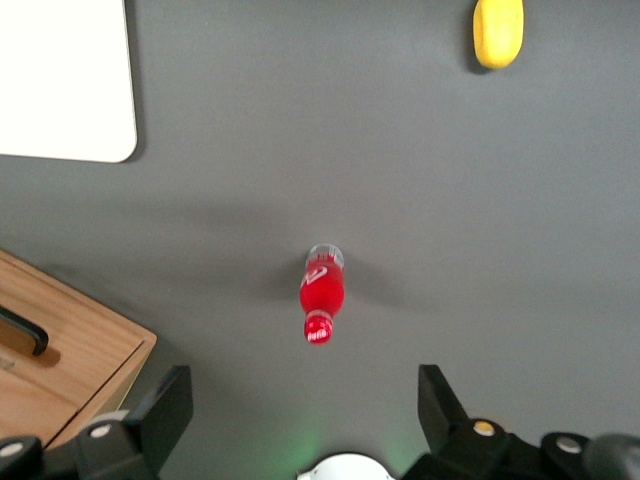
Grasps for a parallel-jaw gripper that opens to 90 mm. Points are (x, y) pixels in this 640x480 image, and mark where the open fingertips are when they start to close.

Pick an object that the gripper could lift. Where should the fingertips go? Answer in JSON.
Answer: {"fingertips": [[296, 310], [342, 313]]}

